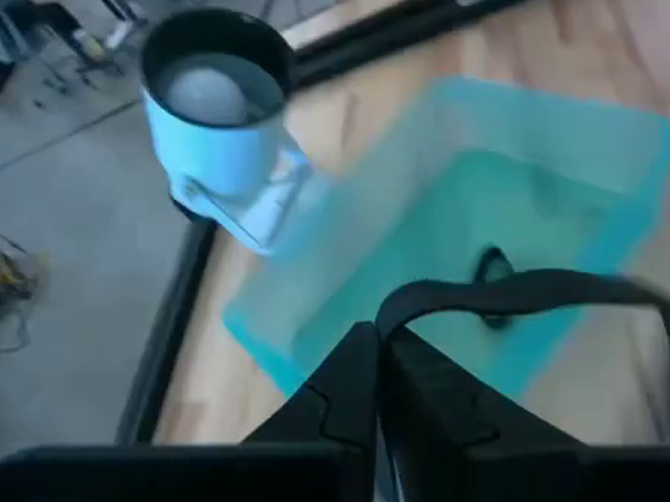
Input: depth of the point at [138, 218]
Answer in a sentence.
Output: By my estimate, the point at [138, 218] is 2.33 m from the camera.
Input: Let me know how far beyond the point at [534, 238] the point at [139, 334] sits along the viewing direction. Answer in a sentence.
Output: Depth-wise, the point at [139, 334] exceeds the point at [534, 238] by 1.50 m.
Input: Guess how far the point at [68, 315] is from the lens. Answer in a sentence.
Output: In this image, the depth of the point at [68, 315] is roughly 2.15 m.
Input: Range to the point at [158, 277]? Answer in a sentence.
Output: The estimated depth of the point at [158, 277] from the camera is 1.99 m.
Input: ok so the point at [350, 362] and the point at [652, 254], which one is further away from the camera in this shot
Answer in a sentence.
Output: When the point at [350, 362] and the point at [652, 254] are compared by camera distance, the farther is the point at [652, 254].
